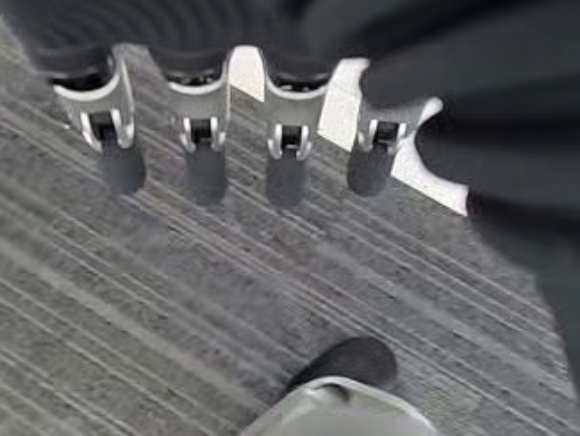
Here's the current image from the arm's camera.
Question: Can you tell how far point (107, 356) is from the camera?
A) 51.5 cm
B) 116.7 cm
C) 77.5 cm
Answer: A

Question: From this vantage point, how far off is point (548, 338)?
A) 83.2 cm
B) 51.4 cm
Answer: B

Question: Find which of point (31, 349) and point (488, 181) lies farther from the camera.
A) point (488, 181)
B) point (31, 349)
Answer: B

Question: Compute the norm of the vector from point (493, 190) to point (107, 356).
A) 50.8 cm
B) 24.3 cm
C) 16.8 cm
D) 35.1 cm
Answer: A

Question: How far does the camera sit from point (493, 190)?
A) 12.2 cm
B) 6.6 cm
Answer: B

